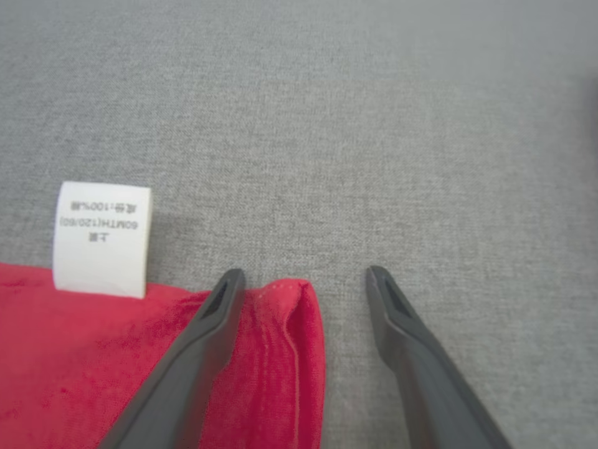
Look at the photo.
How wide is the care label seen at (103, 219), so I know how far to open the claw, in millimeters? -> ~26 mm
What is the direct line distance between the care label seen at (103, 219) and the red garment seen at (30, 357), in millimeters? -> ~45 mm
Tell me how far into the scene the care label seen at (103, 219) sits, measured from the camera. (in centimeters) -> ~8.6 cm
